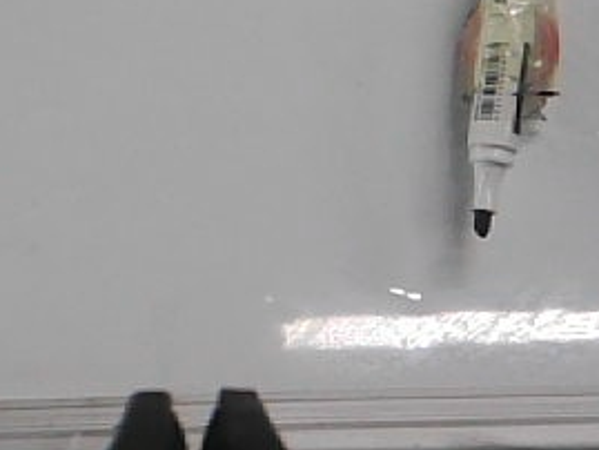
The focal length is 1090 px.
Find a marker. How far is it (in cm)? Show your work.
Location: (511, 36)
Edge pixels: (473, 16), (553, 16)
Span in pixels = 553 − 473 = 80 px
Real span ≈ 2.4 cm
Depth = focal length × real span ÷ span in pixels = 1090 × 2.4 ÷ 80 = 32.7 cm
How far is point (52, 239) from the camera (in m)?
0.34
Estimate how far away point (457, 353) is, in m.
0.33
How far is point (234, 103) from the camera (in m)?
0.35
